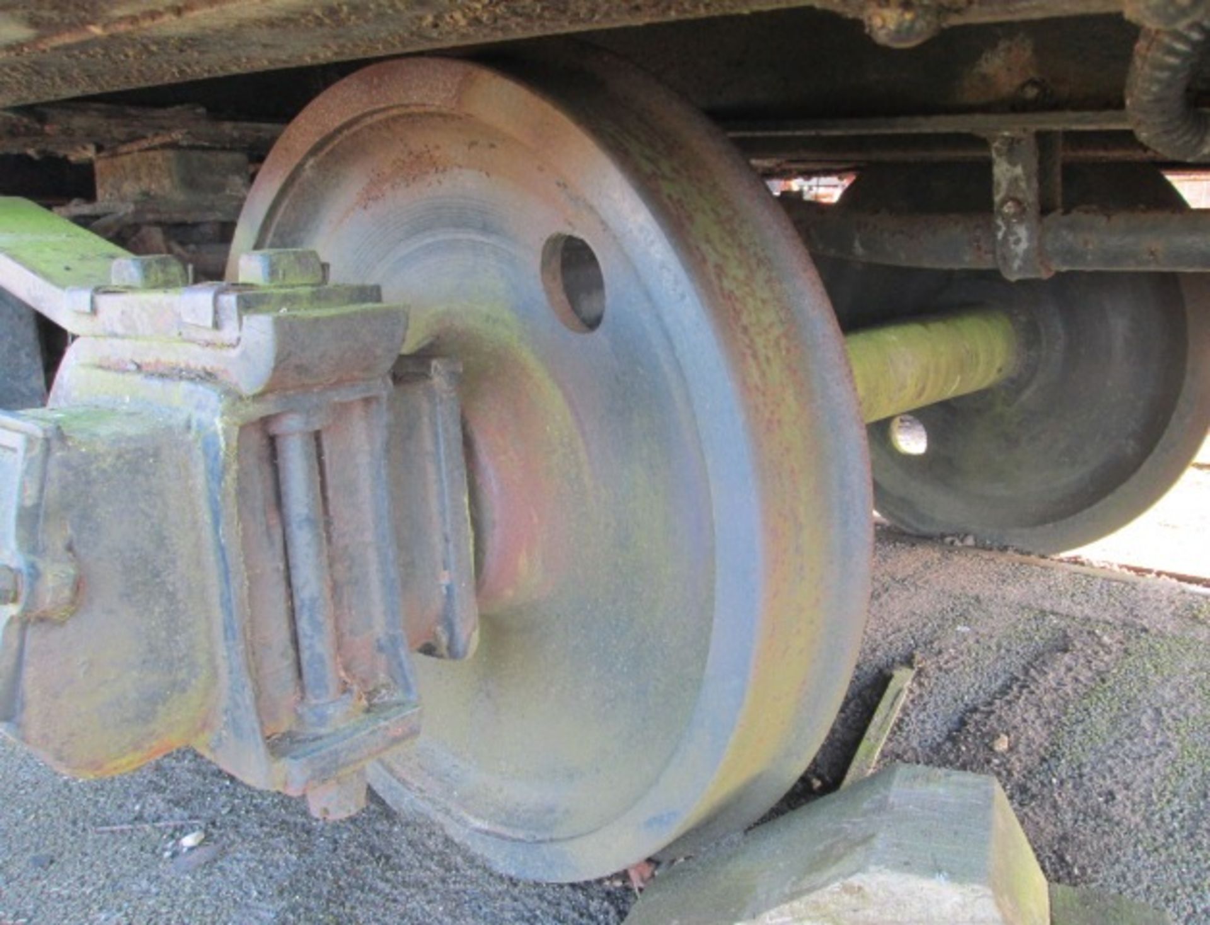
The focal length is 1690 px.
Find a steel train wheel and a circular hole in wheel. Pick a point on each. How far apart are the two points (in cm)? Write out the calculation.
Steel train wheel: at (604, 448), depth ≈ 193.7 cm
Circular hole in wheel: at (574, 282), depth ≈ 207.1 cm
Difference across the image ≈ 20.9 cm
Depth difference = 207.1 − 193.7 = 13.4 cm
Total distance = √(difference across the image² + depth difference²) = √(20.9² + 13.4²) = 24.8 cm
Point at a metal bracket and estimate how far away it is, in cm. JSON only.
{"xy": [1018, 206], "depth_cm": 229.2}
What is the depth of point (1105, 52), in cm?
201.7
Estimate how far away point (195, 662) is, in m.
1.72
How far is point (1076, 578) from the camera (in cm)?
323.6
